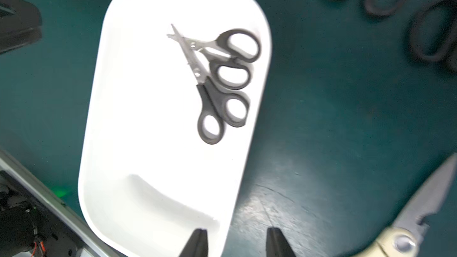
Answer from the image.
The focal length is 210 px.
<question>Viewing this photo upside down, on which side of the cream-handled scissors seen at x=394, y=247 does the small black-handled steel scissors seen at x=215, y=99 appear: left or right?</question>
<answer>right</answer>
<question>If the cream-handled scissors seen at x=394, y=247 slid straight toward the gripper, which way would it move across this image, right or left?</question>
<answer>left</answer>
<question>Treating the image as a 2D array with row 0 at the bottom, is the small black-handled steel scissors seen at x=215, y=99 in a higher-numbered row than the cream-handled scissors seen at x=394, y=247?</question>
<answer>yes</answer>
